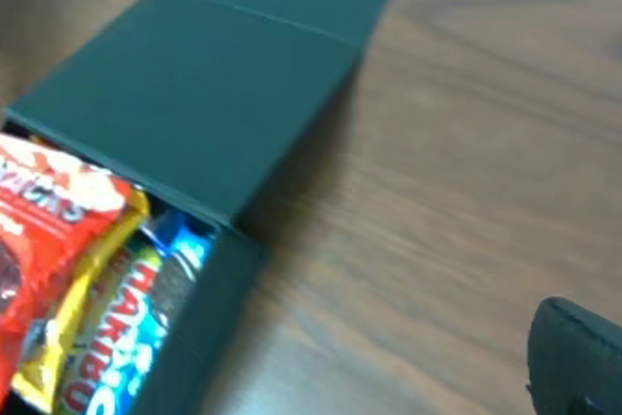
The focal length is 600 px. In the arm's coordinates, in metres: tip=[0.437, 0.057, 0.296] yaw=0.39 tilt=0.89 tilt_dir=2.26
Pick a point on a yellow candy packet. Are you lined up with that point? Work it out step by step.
Yellow candy packet: at (54, 334)
Spot straight below the gripper: (405, 380)
Offset right in the image ≈ -0.213 m
Offset up in the image ≈ 0.026 m
Image right, in the arm's axes = (cos(yaw), sin(yaw)) = (cos(0.39), sin(0.39)) = (0.925, 0.380)
Image up, in the arm's axes = (-sin(yaw), cos(yaw)) = (-0.380, 0.925)
Move = offset right * image right + offset up * image up = -0.213 * (0.925, 0.380) + 0.026 * (-0.380, 0.925) = (-0.207, -0.057) m
Goal = tip + move = (0.437, 0.057) + (-0.207, -0.057) = (0.230, 0.000) m
Length of the move = sqrt((-0.207)^2 + (-0.057)^2) = 0.215 m
Lined up (within 0.02 m)? 0.215 >= 0.02, so no
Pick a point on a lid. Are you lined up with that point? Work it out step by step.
Lid: at (186, 100)
Spot straight below the gripper: (405, 380)
Offset right in the image ≈ -0.125 m
Offset up in the image ≈ 0.181 m
Image right, in the arm's axes = (cos(yaw), sin(yaw)) = (cos(0.39), sin(0.39)) = (0.925, 0.380)
Image up, in the arm's axes = (-sin(yaw), cos(yaw)) = (-0.380, 0.925)
Move = offset right * image right + offset up * image up = -0.125 * (0.925, 0.380) + 0.181 * (-0.380, 0.925) = (-0.184, 0.120) m
Goal = tip + move = (0.437, 0.057) + (-0.184, 0.120) = (0.253, 0.177) m
Length of the move = sqrt((-0.184)^2 + 0.120^2) = 0.220 m
Lined up (within 0.02 m)? 0.220 >= 0.02, so no
